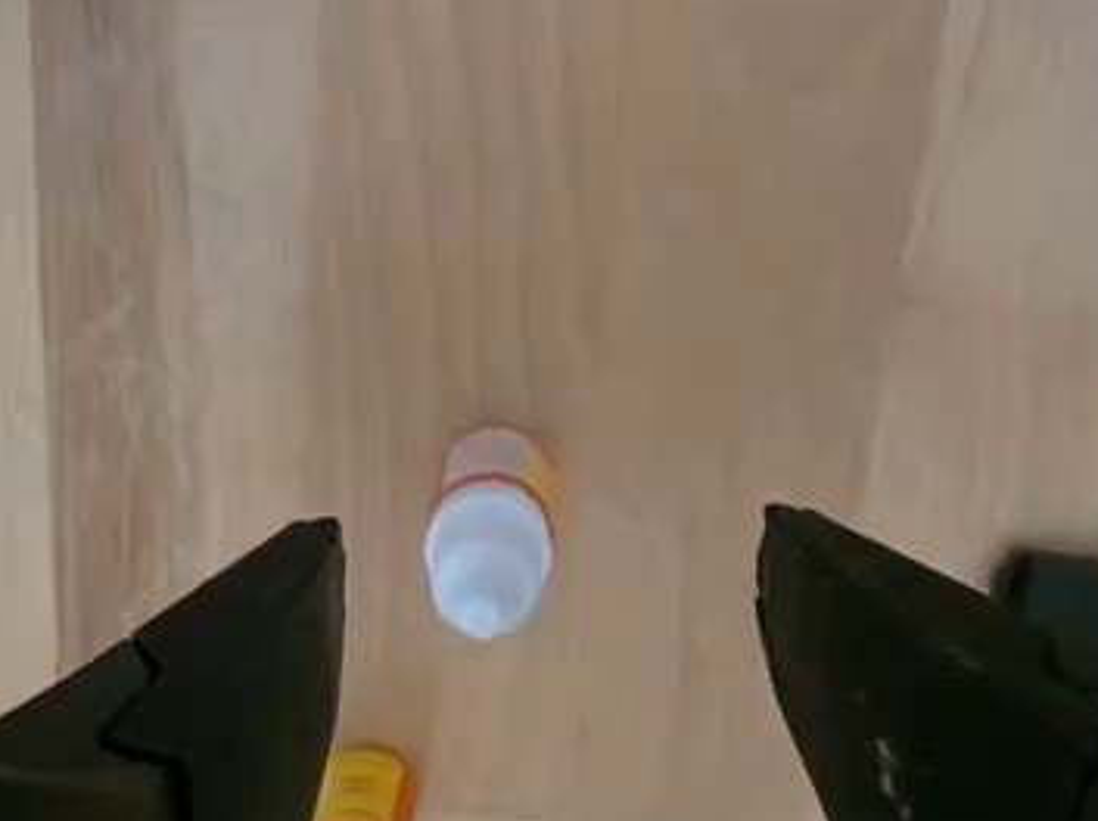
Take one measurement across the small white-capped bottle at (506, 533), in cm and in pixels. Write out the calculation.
Actual size: about 1.7 cm
Edges: (427, 533), (552, 533)
Apparent size = 552 - 427 = 125 px
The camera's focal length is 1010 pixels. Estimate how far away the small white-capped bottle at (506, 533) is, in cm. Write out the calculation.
Depth = focal length * actual size / apparent size = 1010 * 1.7 / 125 = 13.7 cm
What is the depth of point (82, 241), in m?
0.17
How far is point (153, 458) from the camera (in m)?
0.17
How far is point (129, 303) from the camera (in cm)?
16.7
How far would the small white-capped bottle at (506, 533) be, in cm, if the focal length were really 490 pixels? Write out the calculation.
Depth = focal length * actual size / apparent size = 490 * 1.7 / 125 = 6.7 cm
